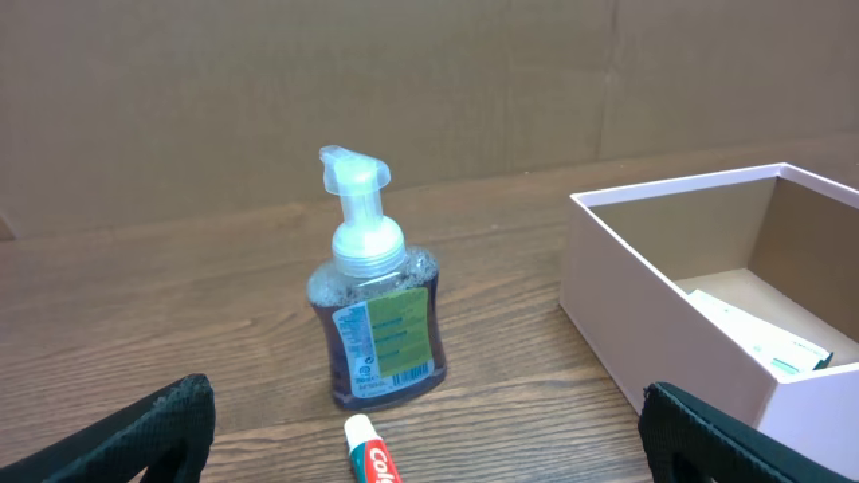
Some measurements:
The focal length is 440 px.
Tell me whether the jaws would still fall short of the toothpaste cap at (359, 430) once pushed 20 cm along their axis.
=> No.
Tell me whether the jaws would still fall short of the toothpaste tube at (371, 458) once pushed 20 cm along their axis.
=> No.
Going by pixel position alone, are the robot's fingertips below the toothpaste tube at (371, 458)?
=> No.
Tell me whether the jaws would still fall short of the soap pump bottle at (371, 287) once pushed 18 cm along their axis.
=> No.
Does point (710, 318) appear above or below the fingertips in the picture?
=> Above.
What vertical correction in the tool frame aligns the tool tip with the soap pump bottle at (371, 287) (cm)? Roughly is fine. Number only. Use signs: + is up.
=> -6
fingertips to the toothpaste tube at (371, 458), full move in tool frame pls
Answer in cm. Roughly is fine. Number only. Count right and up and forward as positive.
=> (-3, -14, 10)
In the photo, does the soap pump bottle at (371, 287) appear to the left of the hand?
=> Yes.
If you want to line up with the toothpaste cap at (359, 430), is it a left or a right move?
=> left
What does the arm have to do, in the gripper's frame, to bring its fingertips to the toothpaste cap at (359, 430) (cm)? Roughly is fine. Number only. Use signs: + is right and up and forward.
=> (-4, -15, 12)
